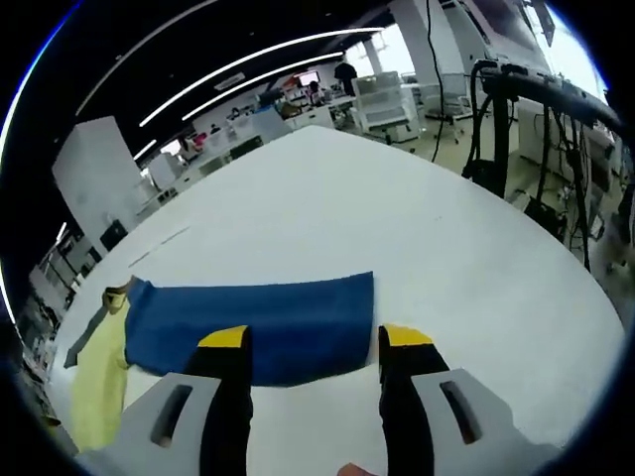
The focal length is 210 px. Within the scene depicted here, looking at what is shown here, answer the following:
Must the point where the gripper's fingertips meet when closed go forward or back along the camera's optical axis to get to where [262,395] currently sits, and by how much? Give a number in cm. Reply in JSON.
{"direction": "back", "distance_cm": 2.4}

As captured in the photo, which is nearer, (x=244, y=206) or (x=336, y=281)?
(x=336, y=281)

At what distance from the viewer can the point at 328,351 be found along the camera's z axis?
0.115 m

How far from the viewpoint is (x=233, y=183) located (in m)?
0.534

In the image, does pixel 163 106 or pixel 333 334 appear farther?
pixel 163 106

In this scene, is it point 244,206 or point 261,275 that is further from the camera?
point 244,206

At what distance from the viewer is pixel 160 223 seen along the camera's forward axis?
0.614m

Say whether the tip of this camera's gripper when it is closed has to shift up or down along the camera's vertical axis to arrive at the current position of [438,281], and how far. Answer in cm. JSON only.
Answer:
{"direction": "up", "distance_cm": 2.6}

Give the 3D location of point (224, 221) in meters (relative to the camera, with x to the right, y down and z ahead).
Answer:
(-0.160, -0.028, 0.350)

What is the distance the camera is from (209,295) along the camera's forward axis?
20.2 centimetres

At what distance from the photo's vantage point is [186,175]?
198.9 centimetres

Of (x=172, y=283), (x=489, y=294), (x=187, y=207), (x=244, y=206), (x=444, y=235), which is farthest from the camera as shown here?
(x=187, y=207)

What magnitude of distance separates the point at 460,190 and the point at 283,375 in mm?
233

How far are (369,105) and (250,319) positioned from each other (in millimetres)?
2019

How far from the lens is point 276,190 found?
362 millimetres

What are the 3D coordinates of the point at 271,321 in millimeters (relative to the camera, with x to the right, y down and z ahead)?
(-33, 64, 148)

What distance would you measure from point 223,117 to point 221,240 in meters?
6.660

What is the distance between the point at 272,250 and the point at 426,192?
17.9 cm

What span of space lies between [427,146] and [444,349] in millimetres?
2558

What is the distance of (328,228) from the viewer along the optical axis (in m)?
0.218

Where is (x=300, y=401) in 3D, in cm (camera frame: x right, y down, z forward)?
(-0.8, 9.6, 9.5)

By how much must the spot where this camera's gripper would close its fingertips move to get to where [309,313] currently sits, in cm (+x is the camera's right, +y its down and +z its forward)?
(-1.5, -0.1, 1.5)

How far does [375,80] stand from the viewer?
4.814 ft

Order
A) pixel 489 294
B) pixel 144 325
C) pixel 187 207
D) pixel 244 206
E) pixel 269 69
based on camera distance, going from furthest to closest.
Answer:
pixel 269 69
pixel 187 207
pixel 244 206
pixel 144 325
pixel 489 294

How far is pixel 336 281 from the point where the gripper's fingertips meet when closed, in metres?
0.039

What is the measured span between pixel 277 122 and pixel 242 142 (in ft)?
1.500

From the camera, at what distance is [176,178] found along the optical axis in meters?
2.044
